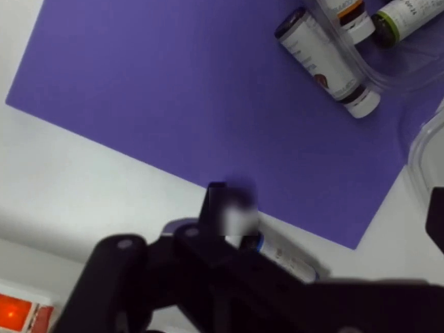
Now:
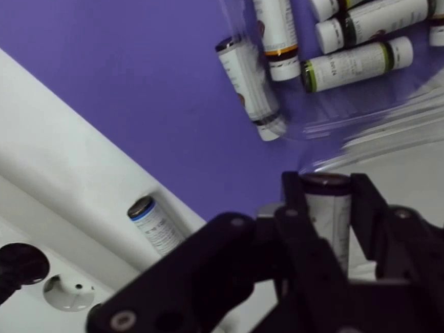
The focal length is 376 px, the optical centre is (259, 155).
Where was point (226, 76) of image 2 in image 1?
[295, 61]
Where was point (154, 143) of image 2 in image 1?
[239, 168]
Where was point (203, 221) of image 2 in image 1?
[316, 237]
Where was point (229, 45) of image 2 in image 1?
[293, 23]
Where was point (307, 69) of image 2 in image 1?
[382, 20]
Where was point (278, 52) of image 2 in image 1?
[348, 11]
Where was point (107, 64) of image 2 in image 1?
[165, 99]
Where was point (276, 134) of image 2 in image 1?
[372, 105]
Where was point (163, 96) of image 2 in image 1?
[234, 112]
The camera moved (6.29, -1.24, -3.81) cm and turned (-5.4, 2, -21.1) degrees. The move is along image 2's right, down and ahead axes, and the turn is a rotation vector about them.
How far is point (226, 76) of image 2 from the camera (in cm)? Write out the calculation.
In image 1: (295, 61)
Lens distortion: small
With the camera's turn undone = (295, 61) rotated by (5.4, -2, 21.1) degrees = (321, 41)
Parallax in x = 321 − 226 = 95 px
Pixels from centre = 321 − 259 = 62 px
Depth = (focal length × move right − pixels from centre × move ahead) ÷ parallax = (376 × 6.29 − 62 × (-3.81)) ÷ 95 = (2365.04 − (-236.22)) ÷ 95 = 2601.26 ÷ 95 = 27.4 cm
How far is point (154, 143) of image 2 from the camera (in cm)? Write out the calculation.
In image 1: (239, 168)
Lens distortion: small
With the camera's turn undone = (239, 168) rotated by (5.4, -2, 21.1) degrees = (229, 123)
Parallax in x = 229 − 154 = 75 px
Pixels from centre = 229 − 259 = -30 px
Depth = (focal length × move right − pixels from centre × move ahead) ÷ parallax = (376 × 6.29 − (-30) × (-3.81)) ÷ 75 = (2365.04 − 114.3) ÷ 75 = 2250.74 ÷ 75 = 30.0 cm
